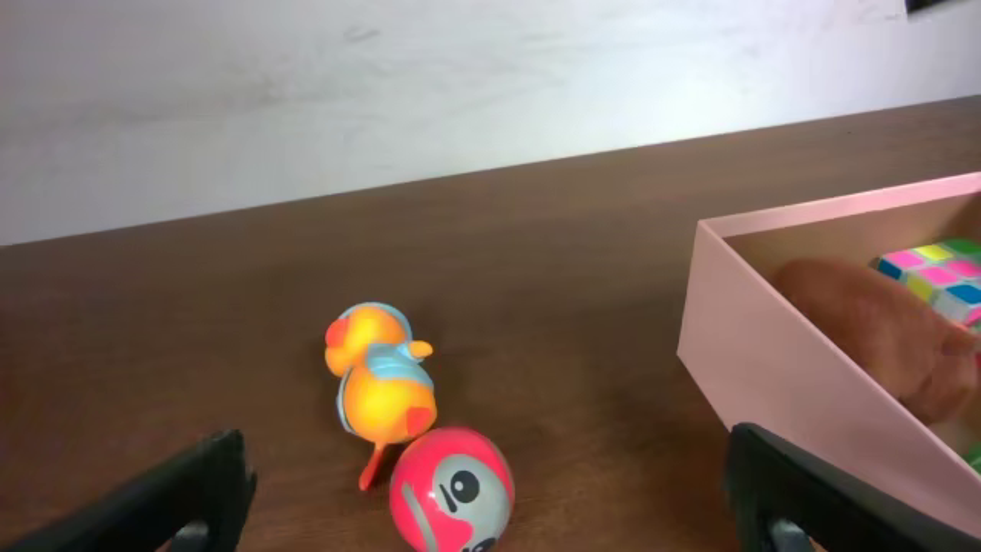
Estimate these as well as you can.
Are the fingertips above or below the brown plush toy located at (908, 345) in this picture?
Below
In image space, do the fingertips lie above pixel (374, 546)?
Yes
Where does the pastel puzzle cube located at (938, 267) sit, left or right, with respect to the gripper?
Right
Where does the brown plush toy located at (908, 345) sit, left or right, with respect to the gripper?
Right
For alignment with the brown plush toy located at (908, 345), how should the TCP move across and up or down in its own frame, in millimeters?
189mm right; 54mm down
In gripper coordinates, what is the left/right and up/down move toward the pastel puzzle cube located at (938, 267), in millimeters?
261mm right; 49mm down
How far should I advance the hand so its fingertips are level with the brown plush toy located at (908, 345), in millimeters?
116mm
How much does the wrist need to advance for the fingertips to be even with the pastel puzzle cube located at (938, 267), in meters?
0.190m
